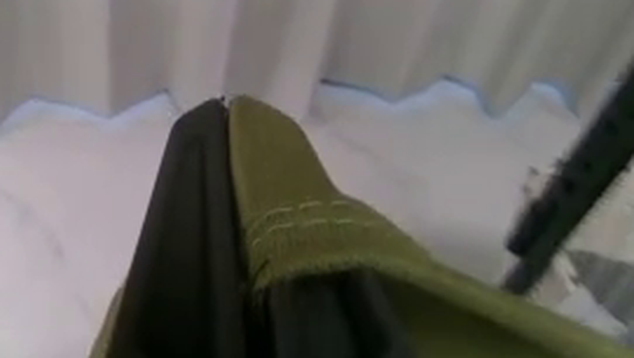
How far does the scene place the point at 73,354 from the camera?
106.6 centimetres

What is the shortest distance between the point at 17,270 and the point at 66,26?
1.371ft

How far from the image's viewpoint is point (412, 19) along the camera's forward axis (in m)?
1.404

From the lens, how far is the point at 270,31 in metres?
1.324

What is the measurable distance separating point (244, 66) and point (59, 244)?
0.455 metres

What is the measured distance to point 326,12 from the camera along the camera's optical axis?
1278mm

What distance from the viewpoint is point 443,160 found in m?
1.501

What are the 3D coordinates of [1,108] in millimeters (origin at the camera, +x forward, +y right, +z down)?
(1264, -557, -124)

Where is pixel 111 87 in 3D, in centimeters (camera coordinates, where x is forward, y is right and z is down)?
(131.2, -36.7, -16.4)

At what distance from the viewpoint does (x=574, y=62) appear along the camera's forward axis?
5.266ft

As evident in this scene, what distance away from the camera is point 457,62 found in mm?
1556

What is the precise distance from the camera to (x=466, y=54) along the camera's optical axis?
5.073ft

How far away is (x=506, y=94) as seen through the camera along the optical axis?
1583 mm

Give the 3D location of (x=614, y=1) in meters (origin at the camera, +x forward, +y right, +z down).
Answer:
(1.491, 0.531, -0.327)
